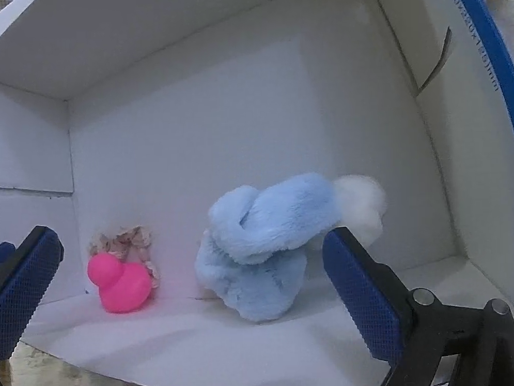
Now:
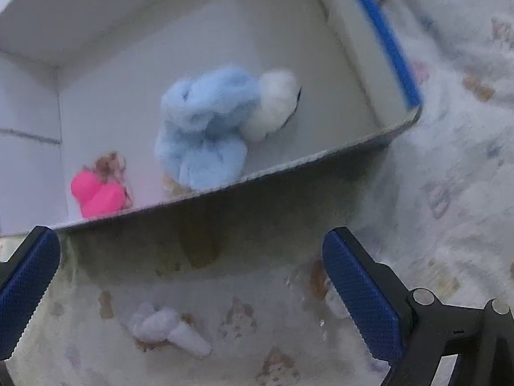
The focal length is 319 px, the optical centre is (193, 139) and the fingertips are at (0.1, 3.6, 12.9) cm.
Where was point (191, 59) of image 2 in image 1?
[237, 123]
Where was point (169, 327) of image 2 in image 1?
out of view
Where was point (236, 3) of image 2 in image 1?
[301, 53]
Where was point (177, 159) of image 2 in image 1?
[226, 281]
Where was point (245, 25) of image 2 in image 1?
[311, 86]
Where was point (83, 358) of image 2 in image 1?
out of view
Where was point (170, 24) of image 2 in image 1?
[211, 68]
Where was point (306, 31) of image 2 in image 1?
[390, 108]
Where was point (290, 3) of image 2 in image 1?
[370, 63]
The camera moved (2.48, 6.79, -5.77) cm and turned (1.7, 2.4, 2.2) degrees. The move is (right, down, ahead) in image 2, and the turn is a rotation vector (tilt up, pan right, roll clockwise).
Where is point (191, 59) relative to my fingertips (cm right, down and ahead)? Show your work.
In image 1: (237, 123)
Lens distortion: small
Corrected for the turn = (237, 123) rotated by (-1.7, -2.4, -2.2) degrees = (223, 131)
Disparity in y = 131 - 59 = 72 px
Pixels from centre = 131 - 139 = -8 px
Depth = (focal length * move down - pixels from centre * move ahead) / disparity = (319 * 6.79 - (-8) * (-5.77)) / 72 = (2166.01 - 46.16) / 72 = 2119.85 / 72 = 29.4 cm
Right of the camera ≈ -0.2 cm
Down from the camera ≈ -7.6 cm
From the fingertips = (right, down, depth) - fingertips = (-0.2, -7.6, 29.4) - (0.1, 3.6, 12.9) = (-0.3, -11.2, 16.5) cm
Between the fingers? no
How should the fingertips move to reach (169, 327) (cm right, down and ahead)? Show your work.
In image 1: out of view, so can't triangulate
Depth by eye ≈ 19.4 cm
Right of the camera ≈ -1.7 cm
Down from the camera ≈ 13.1 cm
From the fingertips = (right, down, depth) - fingertips = (-1.7, 13.1, 19.4) - (0.1, 3.6, 12.9) = (-1.8, 9.5, 6.5) cm
Between the fingers? no
